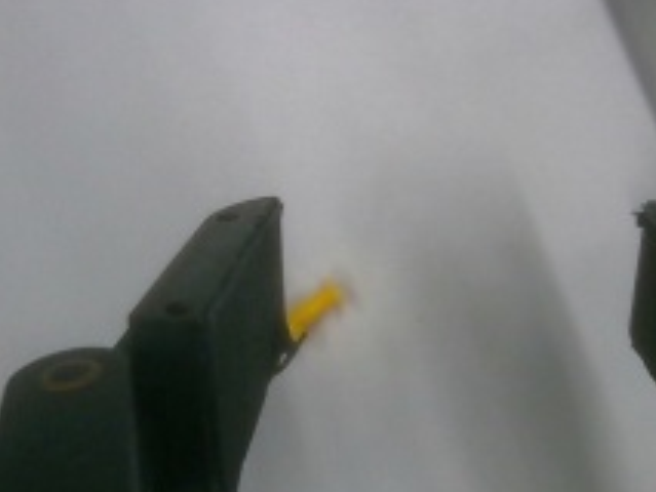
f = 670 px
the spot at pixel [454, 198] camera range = 5.3in
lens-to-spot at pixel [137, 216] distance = 5.7in
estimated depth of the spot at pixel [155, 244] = 5.6in
